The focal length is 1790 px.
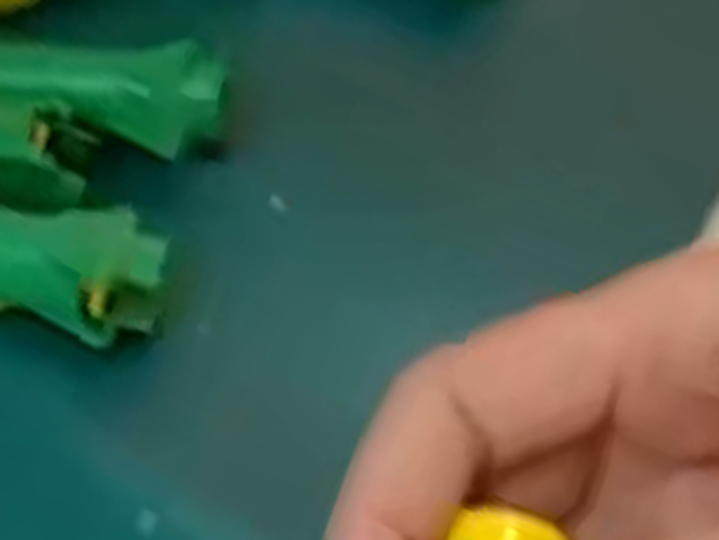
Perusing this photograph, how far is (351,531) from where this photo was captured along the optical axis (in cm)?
23.7

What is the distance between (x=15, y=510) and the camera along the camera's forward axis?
34.2cm

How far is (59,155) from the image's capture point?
36.4 cm

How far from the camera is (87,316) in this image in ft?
1.13

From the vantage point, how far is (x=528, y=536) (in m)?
0.25

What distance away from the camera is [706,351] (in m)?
0.25

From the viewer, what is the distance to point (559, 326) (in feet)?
0.82

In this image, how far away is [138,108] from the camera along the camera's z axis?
1.201 ft
